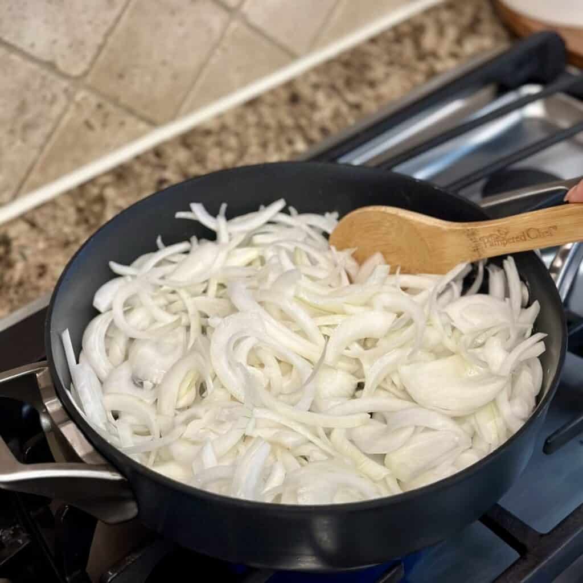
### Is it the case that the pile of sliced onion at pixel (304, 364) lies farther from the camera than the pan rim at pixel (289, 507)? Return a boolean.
True

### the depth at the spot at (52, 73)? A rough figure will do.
90 cm

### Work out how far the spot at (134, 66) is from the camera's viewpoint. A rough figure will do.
94 cm

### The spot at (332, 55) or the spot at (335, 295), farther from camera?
The spot at (332, 55)

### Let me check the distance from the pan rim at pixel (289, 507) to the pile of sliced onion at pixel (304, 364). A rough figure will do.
12 cm

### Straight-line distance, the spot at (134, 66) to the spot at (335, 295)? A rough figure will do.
30 cm

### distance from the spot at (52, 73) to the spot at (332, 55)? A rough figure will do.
29 cm

